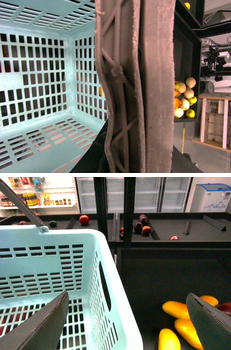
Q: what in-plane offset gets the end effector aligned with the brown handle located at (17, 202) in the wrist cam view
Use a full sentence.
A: Centering the claw on the brown handle located at (17, 202) means moving it 7.2 inches to the left and 1.6 inches up.
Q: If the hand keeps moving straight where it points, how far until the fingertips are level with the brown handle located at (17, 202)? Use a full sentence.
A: To be level with the brown handle located at (17, 202), the gripper must still advance 7.9 inches.
